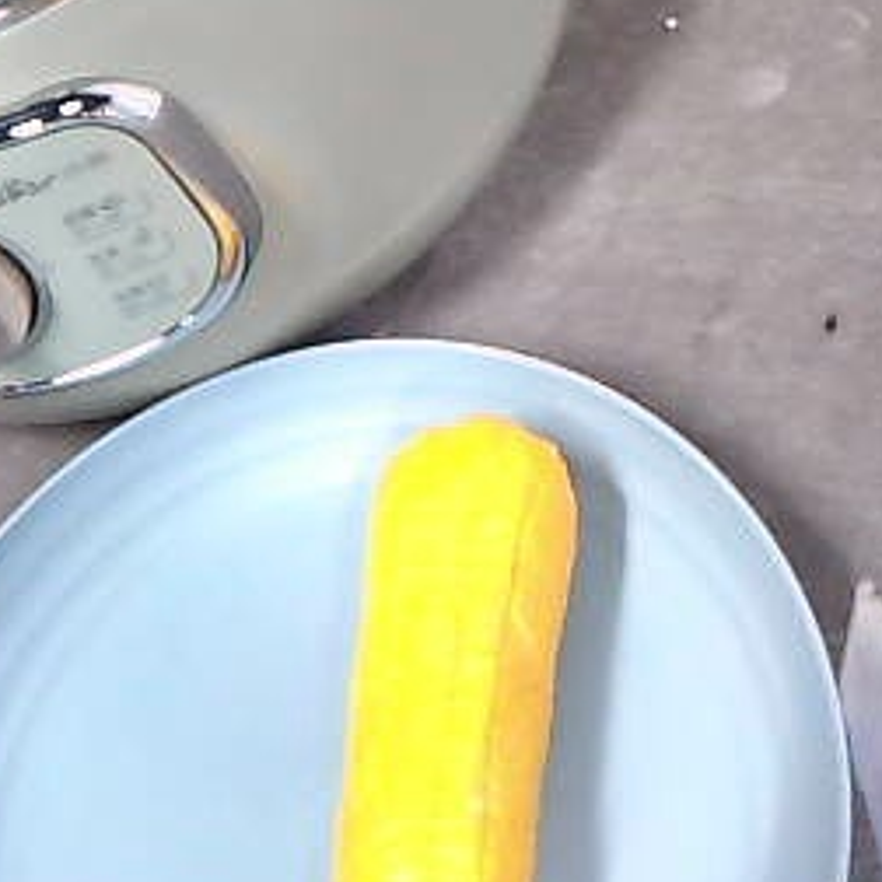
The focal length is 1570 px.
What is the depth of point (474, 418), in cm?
32.2
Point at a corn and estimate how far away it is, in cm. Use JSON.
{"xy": [456, 761], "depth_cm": 27.8}
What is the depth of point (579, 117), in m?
0.404
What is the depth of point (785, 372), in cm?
34.2
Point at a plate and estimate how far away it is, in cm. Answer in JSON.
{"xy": [43, 824], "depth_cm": 33.8}
